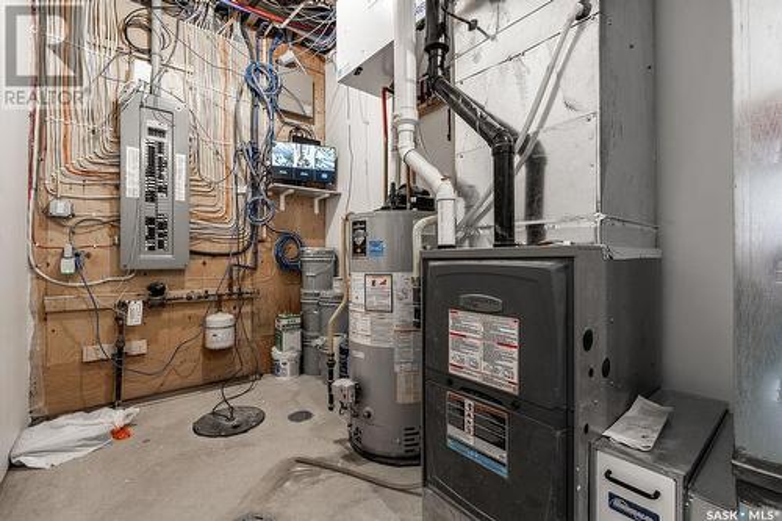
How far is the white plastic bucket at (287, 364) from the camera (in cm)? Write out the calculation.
Endpoints: (285, 350), (285, 378)
True size ~ 25.8 cm
Apparent size = 378 - 350 = 28 px
Focal length ~ 360 px
Distance = focal length * true size / apparent size = 360 * 25.8 / 28 = 331.7 cm
